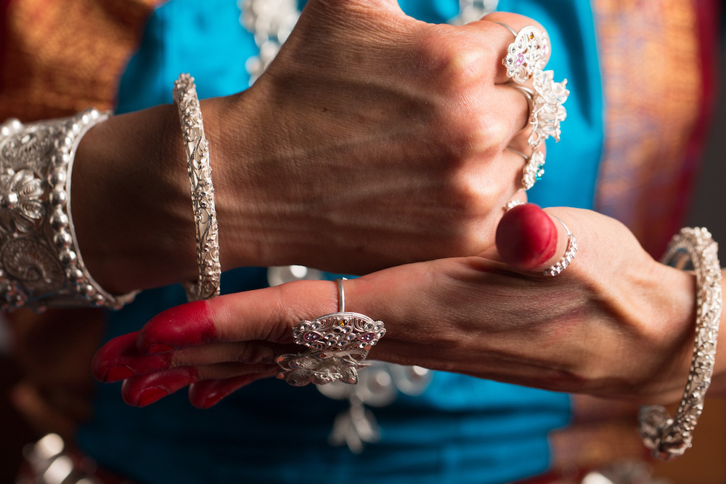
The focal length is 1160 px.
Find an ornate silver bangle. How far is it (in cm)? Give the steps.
Location: (704, 347)
Edge pixels: (669, 460), (706, 229)
Size in the image = sqrt((706 - 669)**2 + (460 - 229)**2) = 234 px
Real size ~ 7.0 cm
Distance = focal length * real size / size in the image = 1160 * 7.0 / 234 = 34.7 cm
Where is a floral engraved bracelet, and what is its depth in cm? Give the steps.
Location: (34, 215)
Edge pixels: (19, 121), (45, 309)
Size in the image = sqrt((45 - 19)**2 + (309 - 121)**2) = 190 px
Real size ~ 5.6 cm
Distance = focal length * real size / size in the image = 1160 * 5.6 / 190 = 34.2 cm
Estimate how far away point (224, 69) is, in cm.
42.1
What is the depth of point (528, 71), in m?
0.32
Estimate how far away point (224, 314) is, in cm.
30.5
